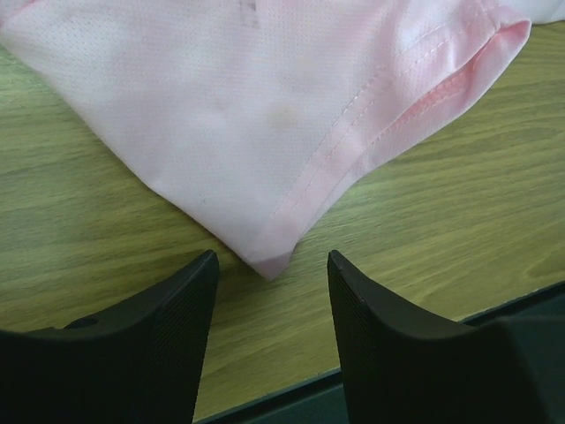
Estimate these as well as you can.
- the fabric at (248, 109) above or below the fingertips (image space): Above
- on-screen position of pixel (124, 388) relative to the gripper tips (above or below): Below
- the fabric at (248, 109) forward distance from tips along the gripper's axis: 4.4 centimetres
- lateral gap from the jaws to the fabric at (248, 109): Left: 0.9 centimetres
